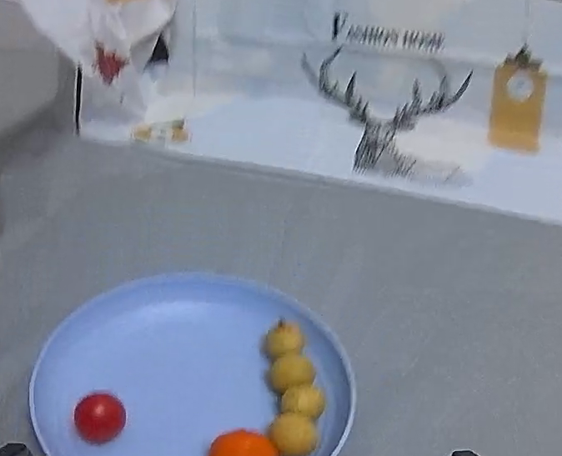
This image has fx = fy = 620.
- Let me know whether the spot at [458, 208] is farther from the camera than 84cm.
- No
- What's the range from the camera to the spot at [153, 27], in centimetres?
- 68.2cm
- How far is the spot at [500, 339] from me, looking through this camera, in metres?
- 0.435m
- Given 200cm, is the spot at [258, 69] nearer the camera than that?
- Yes
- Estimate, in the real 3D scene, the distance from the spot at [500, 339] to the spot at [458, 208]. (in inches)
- 6.9in
